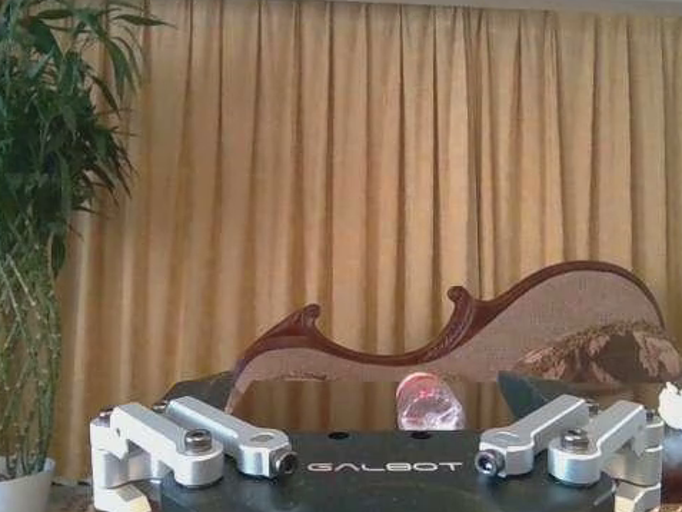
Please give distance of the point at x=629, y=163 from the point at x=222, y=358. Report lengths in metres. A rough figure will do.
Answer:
2.18 metres
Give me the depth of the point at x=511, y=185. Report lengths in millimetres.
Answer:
2747 millimetres
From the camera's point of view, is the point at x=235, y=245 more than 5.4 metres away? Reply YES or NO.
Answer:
NO
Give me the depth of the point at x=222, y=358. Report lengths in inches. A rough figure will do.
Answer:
102 inches
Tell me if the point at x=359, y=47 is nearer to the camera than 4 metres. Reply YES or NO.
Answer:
YES
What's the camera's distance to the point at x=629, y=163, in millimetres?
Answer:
2761 millimetres
